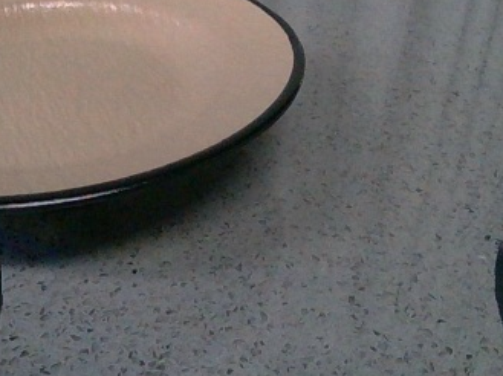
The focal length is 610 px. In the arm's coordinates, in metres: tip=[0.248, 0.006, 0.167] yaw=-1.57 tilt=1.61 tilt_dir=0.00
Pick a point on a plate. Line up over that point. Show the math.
Plate: at (26, 77)
Going straight down, the gripper lands: below the image
Offset right in the image ≈ -0.089 m
Offset up in the image ≈ 0.203 m
Image right, in the arm's axes = (cos(yaw), sin(yaw)) = (cos(-1.57), sin(-1.57)) = (0.001, -1.000)
Image up, in the arm's axes = (-sin(yaw), cos(yaw)) = (1.000, 0.001)
Move = offset right · image right + offset up · image up = -0.089 · (0.001, -1.000) + 0.203 · (1.000, 0.001) = (0.203, 0.089) m
New position = tip + move = (0.248, 0.006) + (0.203, 0.089) = (0.451, 0.095) m
Distance to move = √(0.203² + 0.089²) = 0.222 m
Already lined up (within 0.02 m)? 0.222 ≥ 0.02, so no
